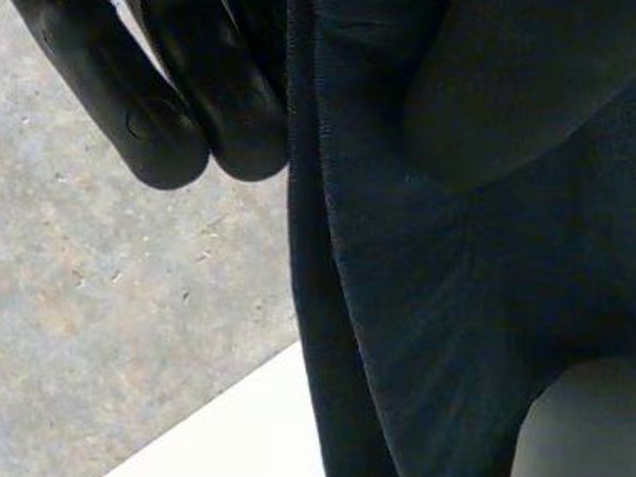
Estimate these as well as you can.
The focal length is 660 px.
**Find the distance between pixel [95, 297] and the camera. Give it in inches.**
22.9 in

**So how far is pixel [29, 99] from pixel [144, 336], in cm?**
22.9 cm

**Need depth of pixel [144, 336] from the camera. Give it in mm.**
602 mm

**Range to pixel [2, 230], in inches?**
21.6 in

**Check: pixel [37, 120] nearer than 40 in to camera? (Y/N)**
Y

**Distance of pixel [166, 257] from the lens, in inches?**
23.6 in

